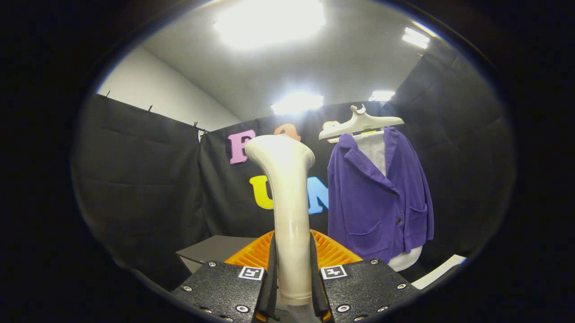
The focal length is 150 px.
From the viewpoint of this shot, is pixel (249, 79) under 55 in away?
no
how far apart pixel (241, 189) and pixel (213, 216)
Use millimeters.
332 mm
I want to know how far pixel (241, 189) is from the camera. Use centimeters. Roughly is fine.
91 cm
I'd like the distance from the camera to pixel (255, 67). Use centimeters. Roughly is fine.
180 cm
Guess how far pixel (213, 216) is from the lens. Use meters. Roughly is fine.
0.90 m
